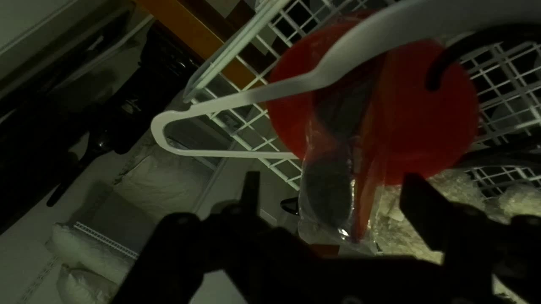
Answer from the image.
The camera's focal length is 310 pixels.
Out of the spot at column 188, row 29 and the spot at column 263, row 191, closest to the camera is the spot at column 188, row 29.
Taking the spot at column 79, row 288 as the reference, the spot at column 139, row 163 is farther away by twenty-nine centimetres.
The spot at column 385, row 71 lies at roughly sixteen centimetres from the camera.
Between the spot at column 188, row 29 and the spot at column 80, row 205, the distance is one hundred forty-eight centimetres.
Of the spot at column 80, row 205 and the spot at column 332, row 197, the camera is closer to the spot at column 332, row 197.
